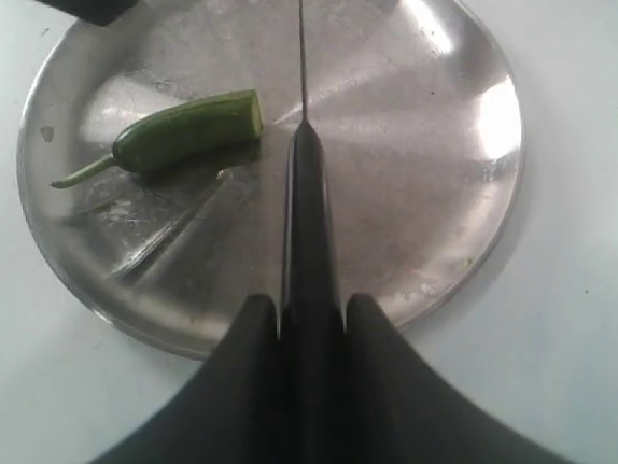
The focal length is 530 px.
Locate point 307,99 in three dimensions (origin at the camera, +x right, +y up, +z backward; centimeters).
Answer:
(-0.1, 7.7, -30.5)

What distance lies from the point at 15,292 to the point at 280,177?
0.475ft

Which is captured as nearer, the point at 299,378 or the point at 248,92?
the point at 299,378

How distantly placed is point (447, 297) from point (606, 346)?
7.2 centimetres

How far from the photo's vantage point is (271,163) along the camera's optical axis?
0.952 ft

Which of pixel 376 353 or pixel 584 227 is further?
pixel 584 227

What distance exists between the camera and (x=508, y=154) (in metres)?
0.279

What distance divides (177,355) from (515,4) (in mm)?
292

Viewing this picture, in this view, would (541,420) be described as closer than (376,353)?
No

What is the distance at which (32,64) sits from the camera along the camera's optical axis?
0.327m

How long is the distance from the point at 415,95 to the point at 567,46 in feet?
0.335

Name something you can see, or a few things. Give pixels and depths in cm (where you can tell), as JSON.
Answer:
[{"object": "black knife", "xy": [308, 211]}, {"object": "pepper", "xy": [187, 131], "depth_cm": 27.3}]

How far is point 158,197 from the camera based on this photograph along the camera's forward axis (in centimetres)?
28.3

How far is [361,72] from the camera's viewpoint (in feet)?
1.022

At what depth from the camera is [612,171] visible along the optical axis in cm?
28.3

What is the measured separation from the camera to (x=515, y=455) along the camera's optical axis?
2.50 inches

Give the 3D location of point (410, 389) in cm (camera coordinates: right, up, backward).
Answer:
(1.5, -2.3, -7.8)

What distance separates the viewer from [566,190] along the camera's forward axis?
0.917 ft
